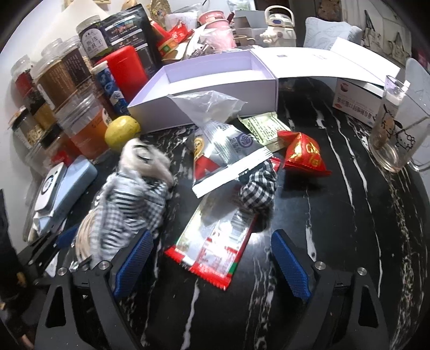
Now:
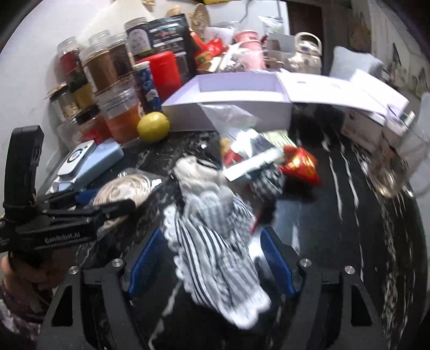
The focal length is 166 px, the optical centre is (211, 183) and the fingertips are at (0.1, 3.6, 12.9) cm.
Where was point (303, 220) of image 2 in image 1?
[314, 218]
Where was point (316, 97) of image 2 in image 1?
[302, 70]
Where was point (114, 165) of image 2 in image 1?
[89, 185]
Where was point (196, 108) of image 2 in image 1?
[167, 103]
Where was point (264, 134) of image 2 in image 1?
[251, 120]
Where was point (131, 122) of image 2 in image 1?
[98, 134]
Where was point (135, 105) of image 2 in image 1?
[99, 113]
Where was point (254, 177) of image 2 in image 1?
[243, 181]
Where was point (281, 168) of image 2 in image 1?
[280, 161]
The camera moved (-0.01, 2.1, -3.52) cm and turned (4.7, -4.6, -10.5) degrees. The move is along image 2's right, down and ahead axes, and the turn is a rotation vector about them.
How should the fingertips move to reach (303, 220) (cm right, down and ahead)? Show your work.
Same point in image 1: (314, 218)
Lens distortion: too large to triangulate
Estimated depth ≈ 15.3 cm
Right of the camera ≈ 9.7 cm
Down from the camera ≈ 3.9 cm
From the fingertips = (right, down, depth) - fingertips = (9.7, 3.9, 15.3) - (0.1, 3.6, 12.9) = (9.6, 0.3, 2.4) cm
Between the fingers? no
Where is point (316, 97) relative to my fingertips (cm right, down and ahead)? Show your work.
Same point in image 1: (302, 70)
Lens distortion: too large to triangulate
Estimated depth ≈ 20.4 cm
Right of the camera ≈ 17.2 cm
Down from the camera ≈ -14.1 cm
From the fingertips = (right, down, depth) - fingertips = (17.2, -14.1, 20.4) - (0.1, 3.6, 12.9) = (17.1, -17.7, 7.5) cm
Between the fingers? no
